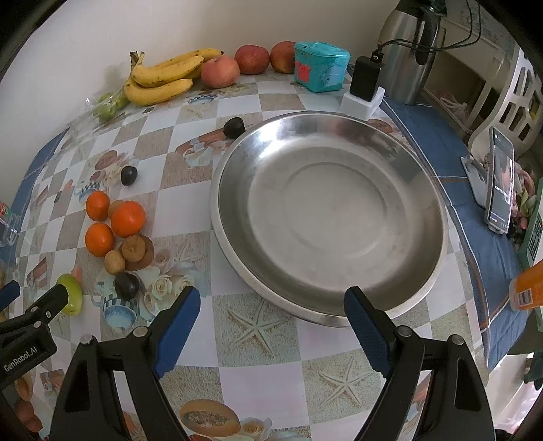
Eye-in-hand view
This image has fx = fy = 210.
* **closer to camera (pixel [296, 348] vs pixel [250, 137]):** pixel [296, 348]
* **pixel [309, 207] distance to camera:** 0.20 metres
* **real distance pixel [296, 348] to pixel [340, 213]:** 0.13 metres
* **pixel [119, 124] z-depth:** 0.29 metres
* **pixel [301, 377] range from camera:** 0.14 metres
